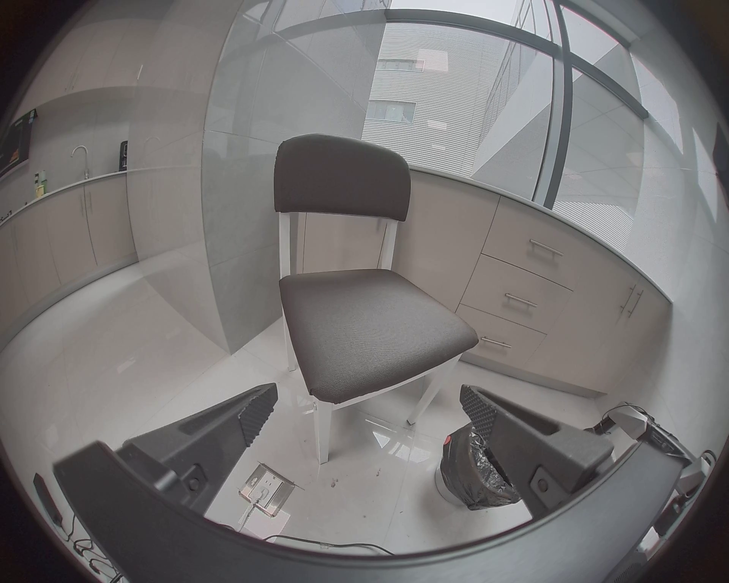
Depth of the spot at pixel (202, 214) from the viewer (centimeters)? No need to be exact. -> 43
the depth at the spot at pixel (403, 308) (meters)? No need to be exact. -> 0.43
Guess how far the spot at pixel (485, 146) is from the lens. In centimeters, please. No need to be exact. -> 86
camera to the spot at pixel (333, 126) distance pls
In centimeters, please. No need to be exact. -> 79
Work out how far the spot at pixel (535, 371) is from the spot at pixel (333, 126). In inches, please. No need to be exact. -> 63
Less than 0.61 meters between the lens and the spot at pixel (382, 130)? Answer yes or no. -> no
